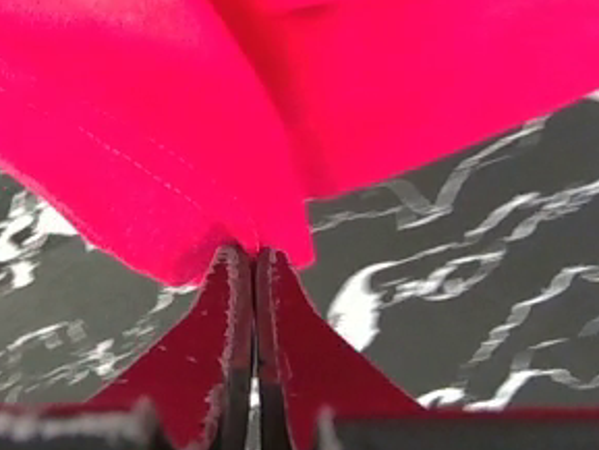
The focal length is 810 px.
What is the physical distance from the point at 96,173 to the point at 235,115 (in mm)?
43

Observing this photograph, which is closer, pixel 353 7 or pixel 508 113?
pixel 353 7

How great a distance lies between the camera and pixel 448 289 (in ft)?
0.898

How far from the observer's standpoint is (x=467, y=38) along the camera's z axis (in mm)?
235

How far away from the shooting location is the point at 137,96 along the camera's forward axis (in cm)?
21.9

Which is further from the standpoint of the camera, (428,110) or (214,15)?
(428,110)

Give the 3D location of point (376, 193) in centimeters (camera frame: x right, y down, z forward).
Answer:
(2.4, -1.0, 25.5)

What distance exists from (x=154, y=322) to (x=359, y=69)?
10.3cm

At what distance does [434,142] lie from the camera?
25.0 centimetres

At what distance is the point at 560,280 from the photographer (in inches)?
11.03

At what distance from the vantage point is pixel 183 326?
0.346 ft

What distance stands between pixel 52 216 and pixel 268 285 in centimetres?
13.4

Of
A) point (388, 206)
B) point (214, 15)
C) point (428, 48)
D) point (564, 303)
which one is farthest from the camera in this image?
point (564, 303)

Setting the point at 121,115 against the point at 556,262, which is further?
the point at 556,262

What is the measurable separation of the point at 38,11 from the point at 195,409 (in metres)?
0.155

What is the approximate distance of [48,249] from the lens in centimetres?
24.4

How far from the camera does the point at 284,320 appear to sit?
0.107 metres

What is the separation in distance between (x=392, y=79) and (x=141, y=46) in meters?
0.074

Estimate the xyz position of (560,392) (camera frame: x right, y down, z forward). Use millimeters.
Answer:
(93, 60, 299)

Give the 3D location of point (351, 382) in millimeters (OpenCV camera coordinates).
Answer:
(5, 17, 88)

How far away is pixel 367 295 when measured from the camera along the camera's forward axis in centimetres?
26.9

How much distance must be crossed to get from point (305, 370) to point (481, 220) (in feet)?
0.606

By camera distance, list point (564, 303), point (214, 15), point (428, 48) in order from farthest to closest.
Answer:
point (564, 303) > point (428, 48) > point (214, 15)
